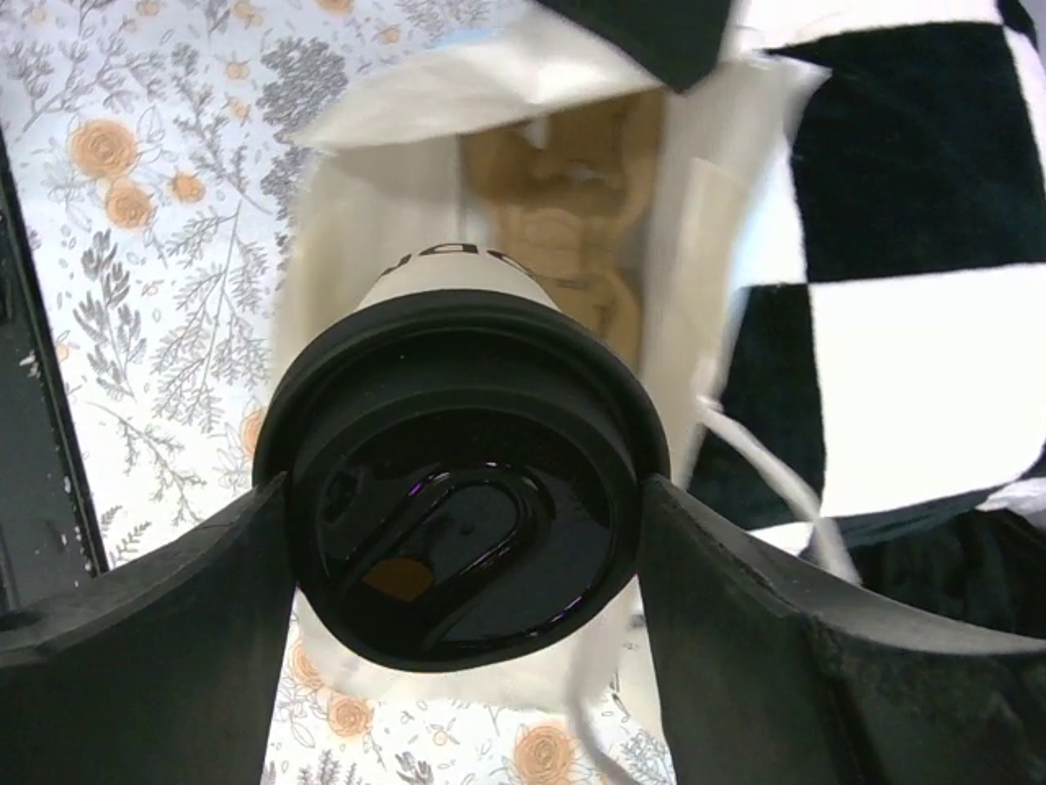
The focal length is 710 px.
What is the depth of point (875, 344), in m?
0.42
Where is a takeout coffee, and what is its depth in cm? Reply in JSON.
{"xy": [466, 475], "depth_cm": 13.5}
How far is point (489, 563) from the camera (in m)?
0.15
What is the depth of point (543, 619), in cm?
15.1
